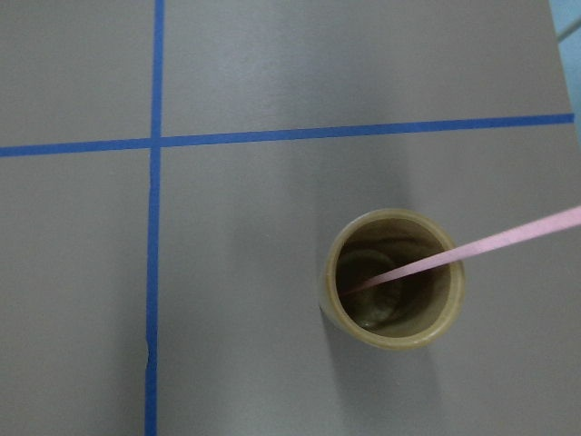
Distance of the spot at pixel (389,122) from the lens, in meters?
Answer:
Approximately 0.405 meters.
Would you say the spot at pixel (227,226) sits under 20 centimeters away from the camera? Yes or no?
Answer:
No.
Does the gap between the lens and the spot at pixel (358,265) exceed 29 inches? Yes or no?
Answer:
No.
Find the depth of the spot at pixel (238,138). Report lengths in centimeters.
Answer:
Approximately 40.3 centimeters.
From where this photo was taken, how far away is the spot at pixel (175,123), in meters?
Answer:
Approximately 0.407 meters.
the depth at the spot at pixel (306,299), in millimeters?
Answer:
Approximately 370 millimeters.
